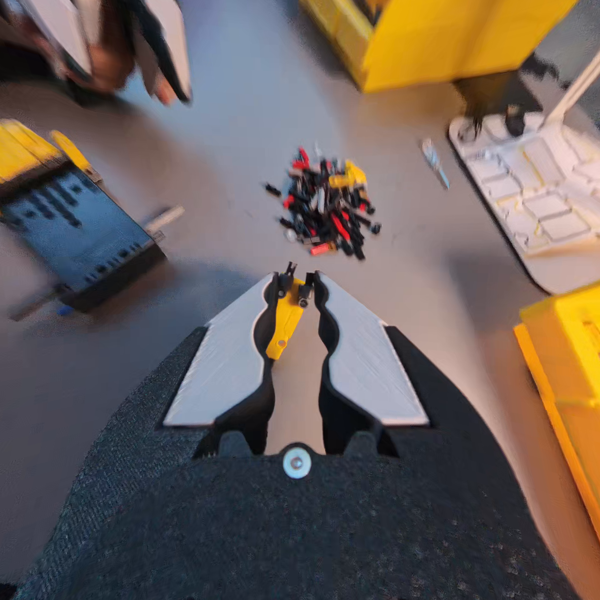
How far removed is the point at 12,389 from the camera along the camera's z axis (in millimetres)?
154

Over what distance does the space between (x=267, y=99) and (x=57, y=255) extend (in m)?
0.247

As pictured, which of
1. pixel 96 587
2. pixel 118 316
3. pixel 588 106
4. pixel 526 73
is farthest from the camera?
pixel 588 106

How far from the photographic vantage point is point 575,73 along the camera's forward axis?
1.247 feet

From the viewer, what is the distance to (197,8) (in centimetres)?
30.7

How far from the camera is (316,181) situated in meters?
0.228

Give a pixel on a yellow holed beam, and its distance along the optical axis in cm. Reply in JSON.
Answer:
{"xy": [285, 321], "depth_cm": 15.5}

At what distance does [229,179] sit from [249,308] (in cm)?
17.5

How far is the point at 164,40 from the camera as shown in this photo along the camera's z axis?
0.143 metres

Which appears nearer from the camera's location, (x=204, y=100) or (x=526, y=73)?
(x=204, y=100)

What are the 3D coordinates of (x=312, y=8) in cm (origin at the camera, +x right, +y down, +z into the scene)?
(1.5, -36.6, 31.6)

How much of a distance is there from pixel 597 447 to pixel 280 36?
1.586 ft

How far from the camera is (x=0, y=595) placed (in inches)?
4.64

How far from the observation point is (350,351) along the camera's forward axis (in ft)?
0.275

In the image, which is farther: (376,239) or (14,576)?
(376,239)

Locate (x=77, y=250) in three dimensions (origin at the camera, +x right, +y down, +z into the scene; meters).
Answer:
(-0.144, -0.032, 0.164)

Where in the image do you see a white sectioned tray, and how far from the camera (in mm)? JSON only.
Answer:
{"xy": [535, 201], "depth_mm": 256}

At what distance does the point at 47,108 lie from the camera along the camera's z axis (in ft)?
0.748

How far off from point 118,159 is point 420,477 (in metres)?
0.296
